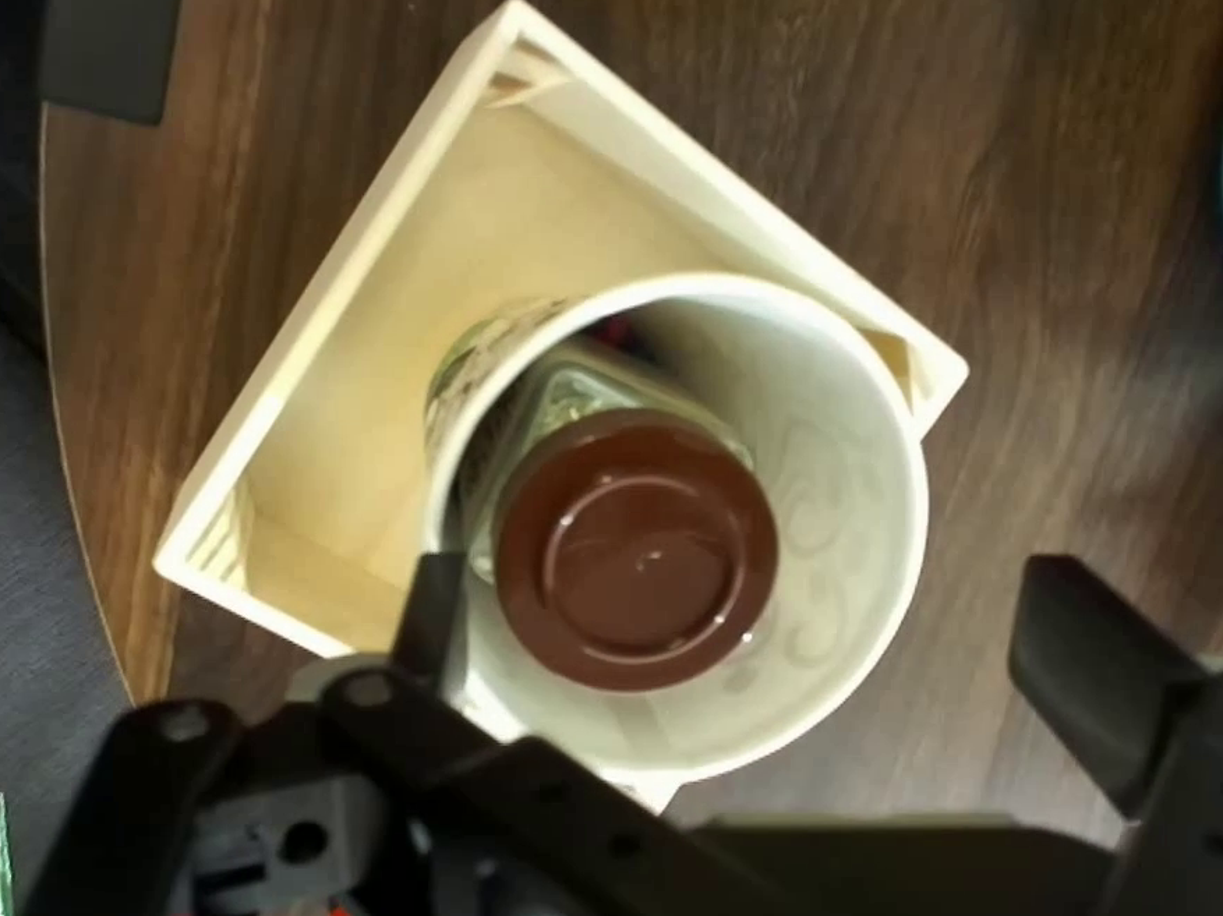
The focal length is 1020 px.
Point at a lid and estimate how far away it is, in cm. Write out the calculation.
Position in the image: (635, 531)
Opposite edges: (636, 409), (636, 690)
Size in pixels = 690 - 409 = 281 px
Physical size ~ 4.5 cm
Depth = focal length * physical size / size in pixels = 1020 * 4.5 / 281 = 16.3 cm
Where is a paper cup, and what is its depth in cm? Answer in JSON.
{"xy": [759, 350], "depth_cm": 20.1}
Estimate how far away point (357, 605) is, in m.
0.25
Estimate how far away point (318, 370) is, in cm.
26.1
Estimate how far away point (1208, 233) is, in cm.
31.7
